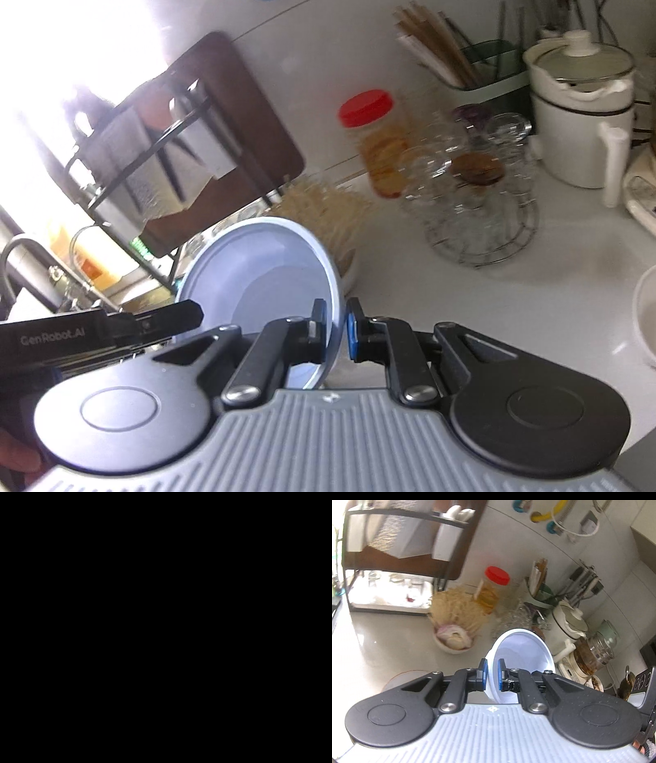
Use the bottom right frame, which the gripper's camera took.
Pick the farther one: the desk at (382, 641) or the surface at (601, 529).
The surface at (601, 529).
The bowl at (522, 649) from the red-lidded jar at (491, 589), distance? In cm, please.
35.1 centimetres.
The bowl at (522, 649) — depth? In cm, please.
21.3 centimetres.
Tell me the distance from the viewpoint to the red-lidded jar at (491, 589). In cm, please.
52.0 centimetres.
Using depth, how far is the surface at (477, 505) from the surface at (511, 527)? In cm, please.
15.2 centimetres.
